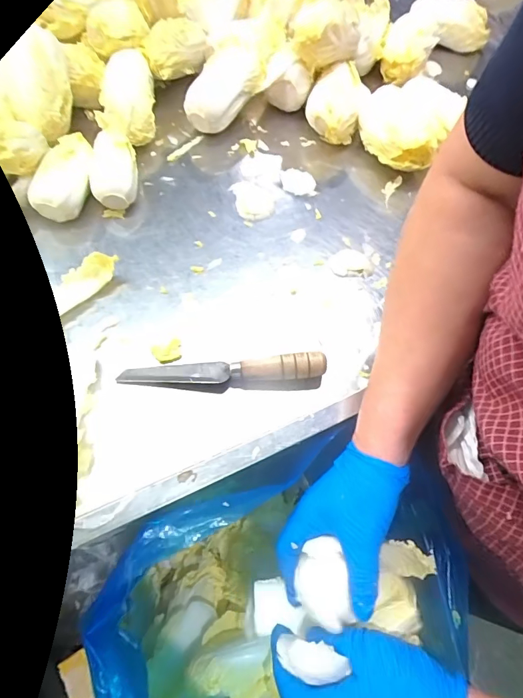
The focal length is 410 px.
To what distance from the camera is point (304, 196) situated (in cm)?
54.0

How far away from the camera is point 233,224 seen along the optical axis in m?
0.510

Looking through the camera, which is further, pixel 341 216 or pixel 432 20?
pixel 432 20

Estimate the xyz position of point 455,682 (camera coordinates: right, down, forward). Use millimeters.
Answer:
(135, 231, 281)

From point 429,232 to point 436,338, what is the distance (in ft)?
0.259

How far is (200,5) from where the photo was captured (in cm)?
64.8

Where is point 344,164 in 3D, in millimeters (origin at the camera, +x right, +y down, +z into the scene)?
(120, -265, 585)

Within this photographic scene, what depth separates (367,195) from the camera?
555 mm

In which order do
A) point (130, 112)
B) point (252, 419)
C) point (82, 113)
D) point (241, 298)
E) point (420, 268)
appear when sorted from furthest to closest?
point (82, 113), point (130, 112), point (241, 298), point (252, 419), point (420, 268)

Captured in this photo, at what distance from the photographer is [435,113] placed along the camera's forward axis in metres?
0.569

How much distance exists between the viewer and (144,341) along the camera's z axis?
0.419m

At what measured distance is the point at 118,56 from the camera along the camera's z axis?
0.534m

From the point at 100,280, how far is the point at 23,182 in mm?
149

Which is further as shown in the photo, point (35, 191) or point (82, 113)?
point (82, 113)

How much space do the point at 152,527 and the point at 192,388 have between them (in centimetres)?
12.6

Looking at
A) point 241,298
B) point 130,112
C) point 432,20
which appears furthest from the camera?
point 432,20

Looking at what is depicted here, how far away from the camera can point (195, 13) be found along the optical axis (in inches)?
25.97

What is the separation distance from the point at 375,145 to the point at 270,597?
55.5cm

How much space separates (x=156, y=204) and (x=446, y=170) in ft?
1.158

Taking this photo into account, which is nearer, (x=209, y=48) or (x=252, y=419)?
(x=252, y=419)

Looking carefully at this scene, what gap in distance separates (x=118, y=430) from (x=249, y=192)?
0.342m

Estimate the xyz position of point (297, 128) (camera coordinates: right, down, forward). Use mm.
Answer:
(52, -325, 597)

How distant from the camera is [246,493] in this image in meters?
0.348
